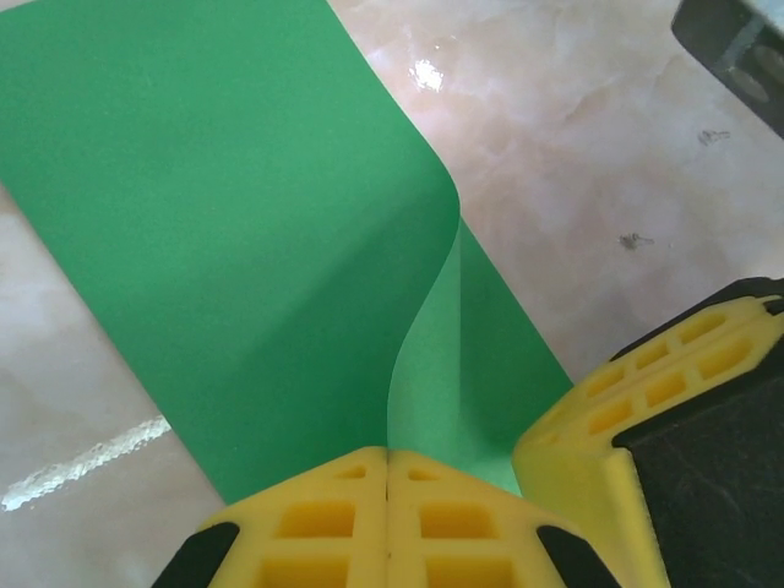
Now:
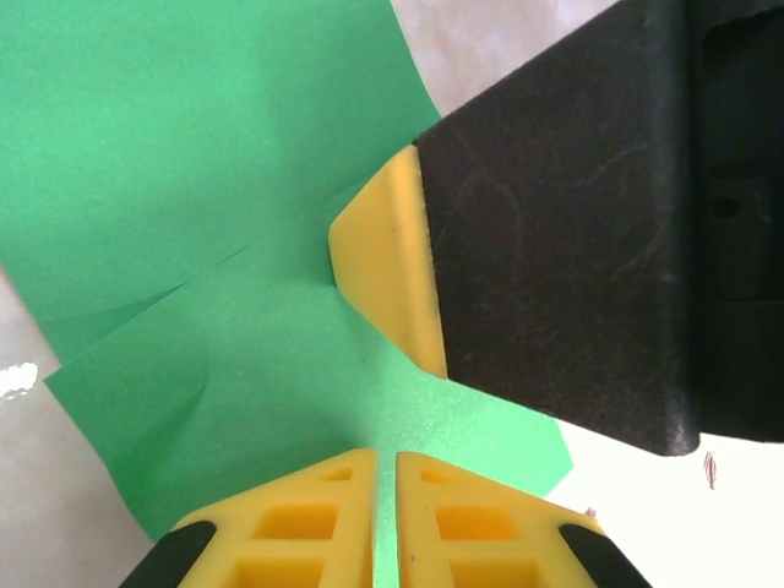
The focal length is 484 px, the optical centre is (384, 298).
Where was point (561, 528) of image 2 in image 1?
on the gripper
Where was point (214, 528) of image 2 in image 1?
on the gripper
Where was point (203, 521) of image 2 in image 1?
on the gripper
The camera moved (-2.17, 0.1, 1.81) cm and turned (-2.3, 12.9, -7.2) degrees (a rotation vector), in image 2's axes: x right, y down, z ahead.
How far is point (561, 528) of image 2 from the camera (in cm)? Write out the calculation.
In image 1: it moves with the camera, so can't triangulate
Depth by eye ≈ 6.4 cm
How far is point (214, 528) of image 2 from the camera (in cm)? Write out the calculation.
In image 1: it moves with the camera, so can't triangulate
Depth by eye ≈ 6.3 cm
